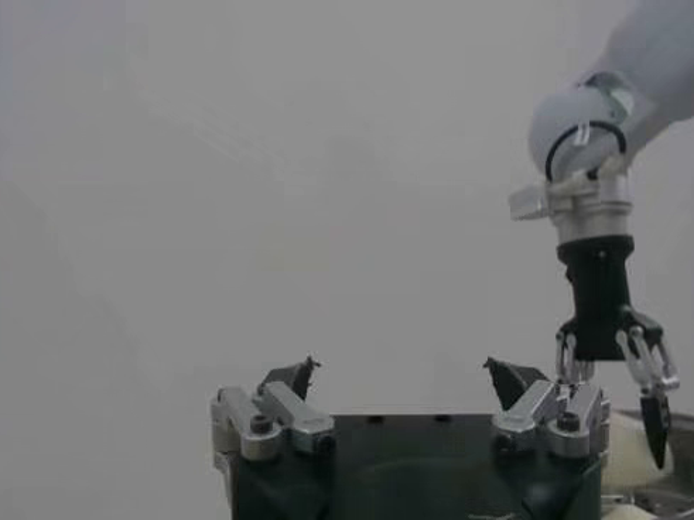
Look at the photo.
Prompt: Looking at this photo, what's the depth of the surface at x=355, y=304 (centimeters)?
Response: 67.7 cm

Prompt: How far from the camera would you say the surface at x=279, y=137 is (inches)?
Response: 26.6 in

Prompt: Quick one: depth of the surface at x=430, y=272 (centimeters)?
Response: 69.9 cm

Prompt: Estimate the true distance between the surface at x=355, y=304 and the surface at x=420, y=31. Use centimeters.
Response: 43.1 cm

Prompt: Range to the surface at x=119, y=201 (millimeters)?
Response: 640 mm

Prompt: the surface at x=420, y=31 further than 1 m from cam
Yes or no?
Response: No

